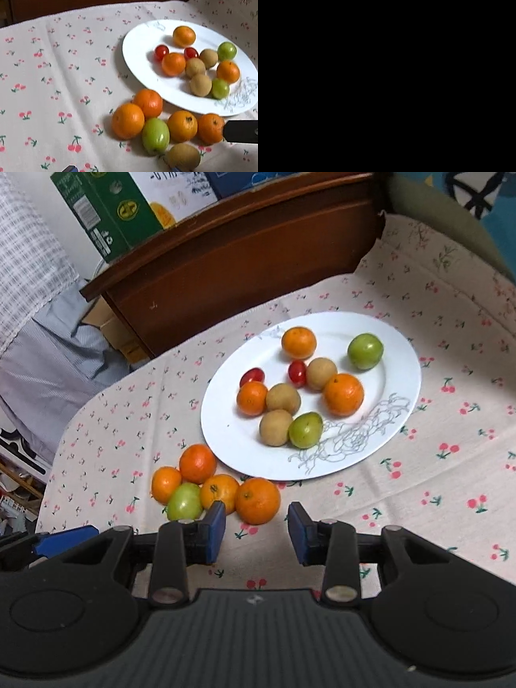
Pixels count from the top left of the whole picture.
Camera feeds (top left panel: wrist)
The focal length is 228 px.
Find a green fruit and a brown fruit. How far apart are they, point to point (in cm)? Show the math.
Green fruit: at (156, 136), depth ≈ 20.2 cm
Brown fruit: at (183, 156), depth ≈ 19.3 cm
Gap across the image ≈ 2.9 cm
Depth gap = 20.2 - 19.3 = 0.9 cm
Straight-line distance = √(gap across the image² + depth gap²) = √(2.9² + 0.9²) = 3.0 cm
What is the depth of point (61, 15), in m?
0.35
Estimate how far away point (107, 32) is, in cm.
33.3
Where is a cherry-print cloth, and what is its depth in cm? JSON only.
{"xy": [4, 93], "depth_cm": 23.9}
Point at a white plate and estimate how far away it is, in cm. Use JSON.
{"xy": [141, 74], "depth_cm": 26.1}
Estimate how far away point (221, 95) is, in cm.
25.3
